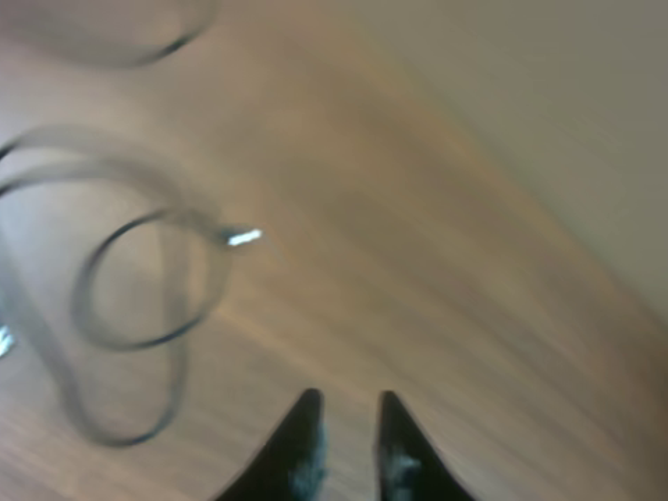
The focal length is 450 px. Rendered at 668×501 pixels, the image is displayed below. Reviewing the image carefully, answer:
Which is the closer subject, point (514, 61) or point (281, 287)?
point (281, 287)

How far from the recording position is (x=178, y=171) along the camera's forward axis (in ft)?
1.255

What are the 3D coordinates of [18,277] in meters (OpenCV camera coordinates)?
(-0.210, 0.018, 0.309)

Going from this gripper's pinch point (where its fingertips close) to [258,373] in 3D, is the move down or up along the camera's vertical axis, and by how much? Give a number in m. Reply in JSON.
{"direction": "down", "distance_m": 0.065}

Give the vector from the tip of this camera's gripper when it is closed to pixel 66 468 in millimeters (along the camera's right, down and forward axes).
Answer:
(-174, 105, 198)

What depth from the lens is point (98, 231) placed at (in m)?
0.340

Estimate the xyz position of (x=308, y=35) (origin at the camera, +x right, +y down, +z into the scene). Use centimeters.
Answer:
(-2.8, -23.6, 49.5)

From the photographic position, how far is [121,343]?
327 millimetres

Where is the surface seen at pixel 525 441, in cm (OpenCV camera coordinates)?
(21.1, 21.1, 48.4)

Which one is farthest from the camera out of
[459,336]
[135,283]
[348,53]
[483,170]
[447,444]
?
[483,170]

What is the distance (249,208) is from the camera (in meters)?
0.405

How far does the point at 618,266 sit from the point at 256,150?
0.558 meters

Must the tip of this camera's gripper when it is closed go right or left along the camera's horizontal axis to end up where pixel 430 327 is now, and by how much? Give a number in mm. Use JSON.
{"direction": "right", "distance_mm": 97}

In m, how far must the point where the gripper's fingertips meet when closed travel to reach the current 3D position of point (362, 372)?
0.328

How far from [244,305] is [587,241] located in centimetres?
51.9

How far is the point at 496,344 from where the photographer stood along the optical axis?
0.504 meters

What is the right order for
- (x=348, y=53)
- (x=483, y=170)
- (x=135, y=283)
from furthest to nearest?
(x=483, y=170), (x=348, y=53), (x=135, y=283)

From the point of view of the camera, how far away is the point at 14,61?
1.134ft

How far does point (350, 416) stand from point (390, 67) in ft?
1.316

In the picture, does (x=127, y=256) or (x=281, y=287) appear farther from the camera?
(x=281, y=287)

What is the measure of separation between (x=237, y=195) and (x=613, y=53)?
15.65 inches

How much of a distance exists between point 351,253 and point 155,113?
213 mm

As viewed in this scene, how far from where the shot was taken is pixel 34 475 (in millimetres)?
285

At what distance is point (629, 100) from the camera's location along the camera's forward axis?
466 mm

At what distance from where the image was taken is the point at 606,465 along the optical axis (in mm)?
537

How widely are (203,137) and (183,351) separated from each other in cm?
18.5

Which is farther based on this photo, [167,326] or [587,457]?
[587,457]
